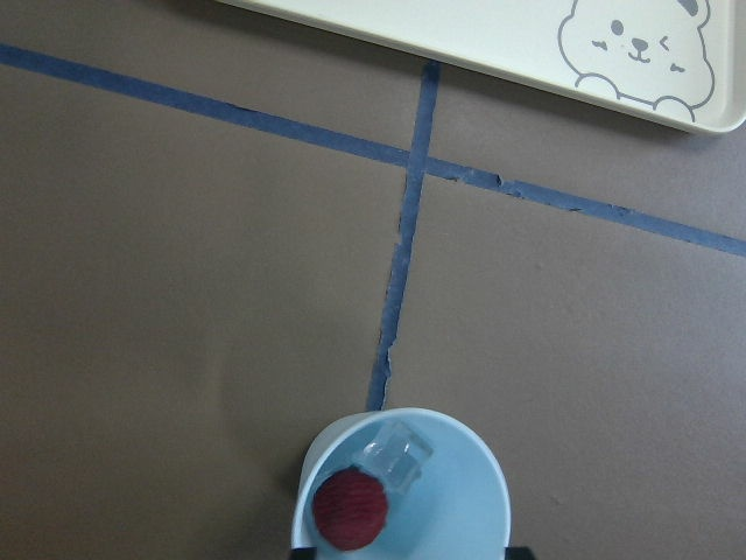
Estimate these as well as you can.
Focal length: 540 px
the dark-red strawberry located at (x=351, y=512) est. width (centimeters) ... 3.1
